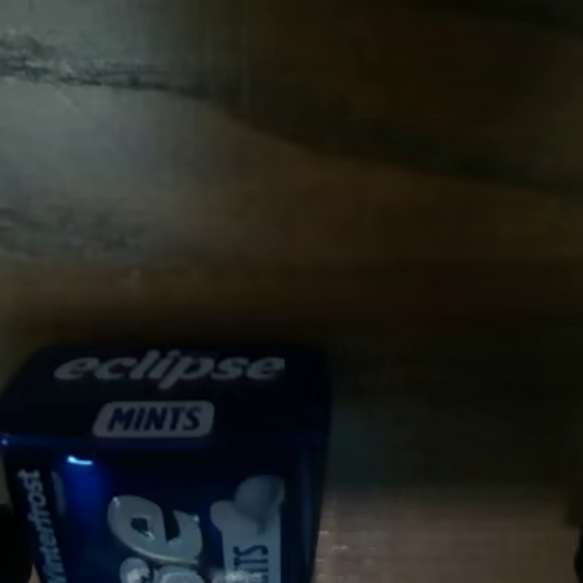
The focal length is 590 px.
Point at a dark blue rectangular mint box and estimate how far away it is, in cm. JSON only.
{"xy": [170, 486], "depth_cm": 6.8}
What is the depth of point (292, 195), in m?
0.075
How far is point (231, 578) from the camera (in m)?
0.074
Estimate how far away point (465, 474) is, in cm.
9.7
